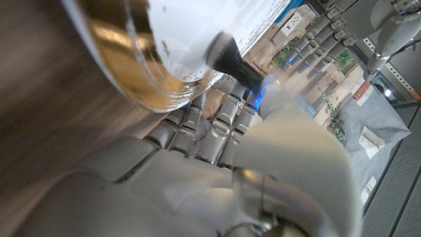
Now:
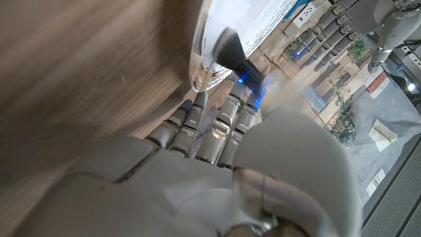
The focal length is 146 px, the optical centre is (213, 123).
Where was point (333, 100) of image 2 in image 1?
[322, 107]
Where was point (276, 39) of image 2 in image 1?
[264, 47]
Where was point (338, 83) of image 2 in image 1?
[326, 91]
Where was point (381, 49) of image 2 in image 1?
[378, 55]
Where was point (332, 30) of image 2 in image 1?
[325, 36]
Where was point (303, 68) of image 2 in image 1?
[293, 75]
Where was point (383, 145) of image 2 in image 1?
[372, 151]
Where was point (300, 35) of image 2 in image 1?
[288, 44]
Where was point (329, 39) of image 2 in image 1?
[322, 45]
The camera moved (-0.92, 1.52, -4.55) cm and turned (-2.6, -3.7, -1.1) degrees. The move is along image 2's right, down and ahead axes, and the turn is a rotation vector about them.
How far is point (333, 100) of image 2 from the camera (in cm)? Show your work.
Same point in image 1: (322, 107)
Lens distortion: small
Without the rotation = (322, 107) rotated by (2.6, 3.7, 1.1) degrees = (339, 102)
Parallax in x = 339 - 333 = 6 px, too small to triangulate
Depth ≈ 73.8 cm
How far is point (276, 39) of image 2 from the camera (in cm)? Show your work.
Same point in image 1: (264, 47)
Lens distortion: small, but non-square pixels can throw off triangulation
Depth ≈ 75.5 cm
